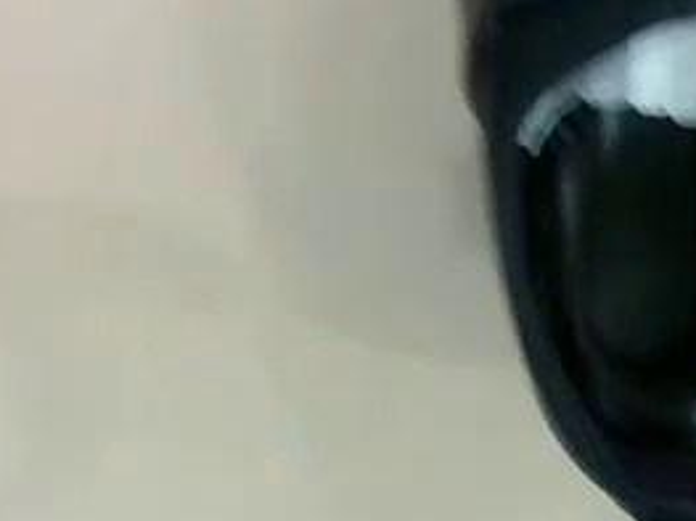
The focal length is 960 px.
How far from the camera would you say the spot at pixel (496, 390) is? [mm] 288 millimetres
In this picture, how far from the camera is the spot at pixel (157, 249)? [mm] 288 millimetres
How far would I have to move to get from the spot at pixel (157, 249) to the spot at pixel (130, 191) in a straight line? [mm] 20 millimetres
